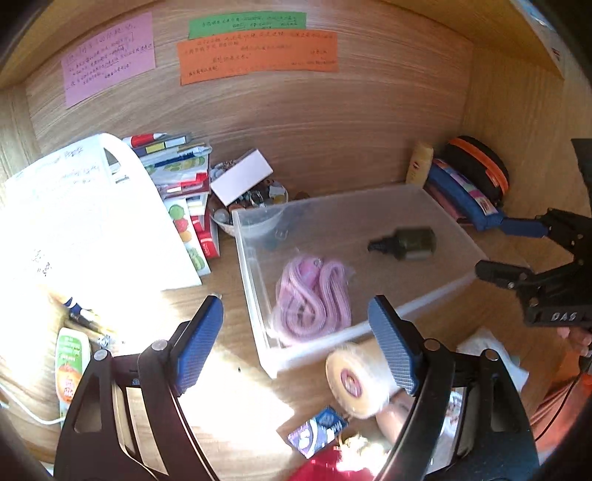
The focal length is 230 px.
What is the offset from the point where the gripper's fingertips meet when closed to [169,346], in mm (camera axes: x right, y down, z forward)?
(-46, 4, -63)

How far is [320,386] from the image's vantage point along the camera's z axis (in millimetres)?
180

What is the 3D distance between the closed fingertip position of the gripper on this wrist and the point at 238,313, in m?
0.130

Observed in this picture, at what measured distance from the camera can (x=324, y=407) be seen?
0.542 ft

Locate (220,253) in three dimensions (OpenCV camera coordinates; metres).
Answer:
(-0.100, 0.017, 0.292)

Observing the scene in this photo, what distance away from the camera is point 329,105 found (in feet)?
0.860

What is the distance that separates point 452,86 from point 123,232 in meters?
0.510

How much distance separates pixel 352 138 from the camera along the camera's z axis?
0.305 metres

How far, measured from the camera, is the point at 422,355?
2.49 inches

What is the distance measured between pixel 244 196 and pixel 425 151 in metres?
0.302

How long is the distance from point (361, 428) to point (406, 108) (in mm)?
415

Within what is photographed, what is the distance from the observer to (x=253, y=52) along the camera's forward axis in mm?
192

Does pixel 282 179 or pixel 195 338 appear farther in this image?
pixel 282 179

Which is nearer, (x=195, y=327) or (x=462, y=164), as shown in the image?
(x=195, y=327)

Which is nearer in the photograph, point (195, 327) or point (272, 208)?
point (195, 327)

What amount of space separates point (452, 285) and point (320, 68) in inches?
11.29

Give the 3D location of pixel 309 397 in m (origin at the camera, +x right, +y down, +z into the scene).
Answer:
(0.013, 0.143, 0.172)

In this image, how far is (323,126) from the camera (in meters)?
0.283

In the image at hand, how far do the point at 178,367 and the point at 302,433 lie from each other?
159mm

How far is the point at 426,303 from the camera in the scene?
17.2cm

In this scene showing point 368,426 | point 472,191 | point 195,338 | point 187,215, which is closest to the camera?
point 195,338

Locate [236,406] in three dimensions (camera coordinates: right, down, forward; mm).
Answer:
(-55, 153, 165)

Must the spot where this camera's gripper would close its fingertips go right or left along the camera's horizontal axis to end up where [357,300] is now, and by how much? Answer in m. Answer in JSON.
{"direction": "right", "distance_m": 0.067}

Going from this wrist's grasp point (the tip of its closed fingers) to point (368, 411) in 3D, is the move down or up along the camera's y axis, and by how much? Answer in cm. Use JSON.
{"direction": "down", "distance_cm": 8.2}

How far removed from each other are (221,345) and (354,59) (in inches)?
14.83

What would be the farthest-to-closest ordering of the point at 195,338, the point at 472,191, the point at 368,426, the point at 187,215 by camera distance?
the point at 472,191, the point at 187,215, the point at 368,426, the point at 195,338

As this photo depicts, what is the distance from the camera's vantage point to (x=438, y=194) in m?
0.348
